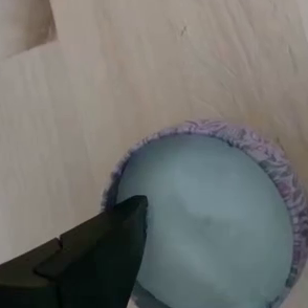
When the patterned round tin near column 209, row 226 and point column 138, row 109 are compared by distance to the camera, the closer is the patterned round tin near column 209, row 226.
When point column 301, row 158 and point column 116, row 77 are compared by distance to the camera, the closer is point column 301, row 158.
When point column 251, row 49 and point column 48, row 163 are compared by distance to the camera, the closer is point column 251, row 49.
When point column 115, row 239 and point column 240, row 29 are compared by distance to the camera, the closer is point column 115, row 239.
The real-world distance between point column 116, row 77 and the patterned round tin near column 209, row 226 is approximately 7.0 cm.
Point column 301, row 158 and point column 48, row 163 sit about 10.0 cm from each other.
